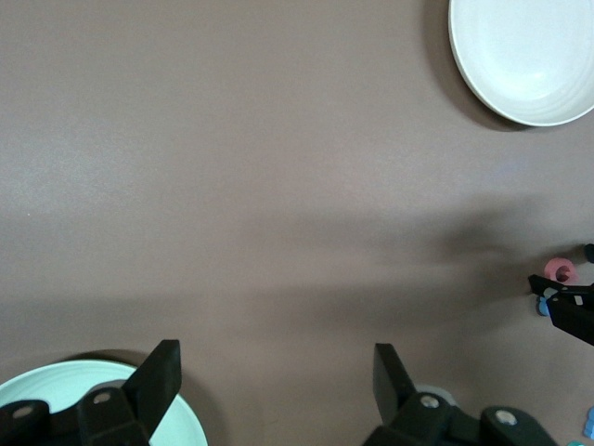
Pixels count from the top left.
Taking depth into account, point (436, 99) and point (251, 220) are 21 centimeters apart.
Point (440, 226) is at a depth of 36 centimeters.
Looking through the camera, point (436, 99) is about 35 centimeters away.
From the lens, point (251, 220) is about 32 centimeters away.
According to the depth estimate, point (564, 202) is 38 centimeters from the camera.
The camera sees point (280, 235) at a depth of 33 centimeters.
